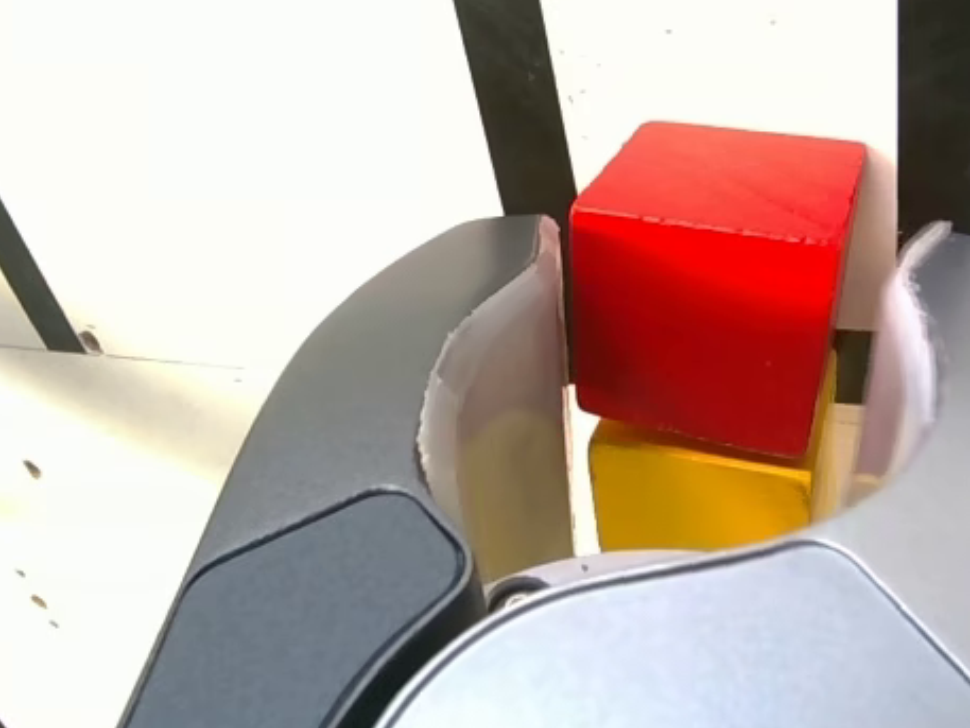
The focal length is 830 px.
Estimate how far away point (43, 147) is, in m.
0.229
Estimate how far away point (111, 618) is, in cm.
38.4
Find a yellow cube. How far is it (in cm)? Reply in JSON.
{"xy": [667, 491], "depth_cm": 14.0}
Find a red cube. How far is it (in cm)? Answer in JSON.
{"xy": [709, 236], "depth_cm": 11.8}
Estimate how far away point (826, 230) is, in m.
0.116
